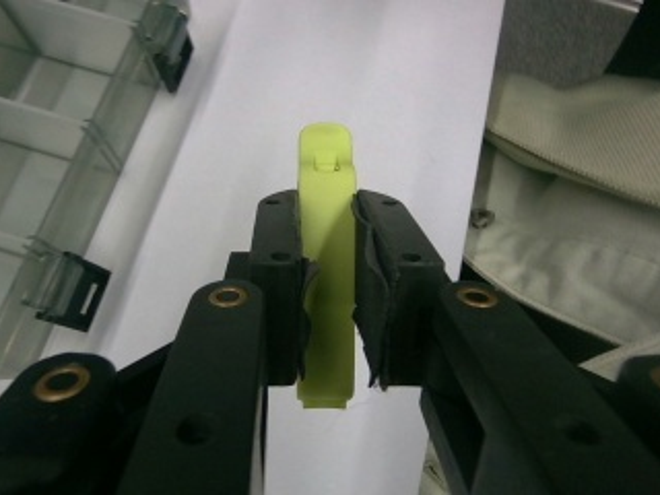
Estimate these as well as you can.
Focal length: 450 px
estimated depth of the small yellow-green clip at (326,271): 9.4 cm
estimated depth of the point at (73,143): 17.8 cm
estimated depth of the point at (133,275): 18.8 cm
